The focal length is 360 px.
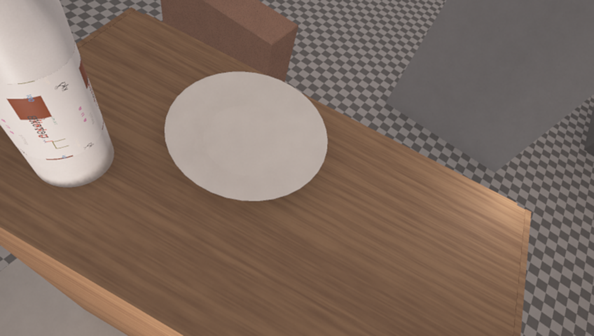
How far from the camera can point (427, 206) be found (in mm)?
355

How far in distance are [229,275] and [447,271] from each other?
0.625 ft

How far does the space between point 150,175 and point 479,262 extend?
305 mm

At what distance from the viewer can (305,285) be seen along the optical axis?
28.9 cm

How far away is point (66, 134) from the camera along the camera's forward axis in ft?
0.804

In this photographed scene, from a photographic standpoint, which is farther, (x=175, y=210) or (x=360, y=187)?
(x=360, y=187)

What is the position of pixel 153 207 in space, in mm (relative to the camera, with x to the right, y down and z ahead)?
(-118, 32, 297)

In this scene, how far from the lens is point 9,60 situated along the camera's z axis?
18.7 cm

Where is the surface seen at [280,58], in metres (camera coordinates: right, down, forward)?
(-0.066, -0.442, 1.466)

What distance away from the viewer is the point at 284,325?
0.270 metres

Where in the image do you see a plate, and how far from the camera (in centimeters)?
[246, 136], 35.0 centimeters

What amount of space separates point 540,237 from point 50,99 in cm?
235.3

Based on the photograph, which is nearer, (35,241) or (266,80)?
(35,241)

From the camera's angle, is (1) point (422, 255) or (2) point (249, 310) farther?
(1) point (422, 255)

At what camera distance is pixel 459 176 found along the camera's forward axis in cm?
38.5

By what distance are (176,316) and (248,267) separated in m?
0.062

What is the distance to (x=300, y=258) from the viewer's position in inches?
11.82

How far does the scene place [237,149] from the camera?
0.340 meters
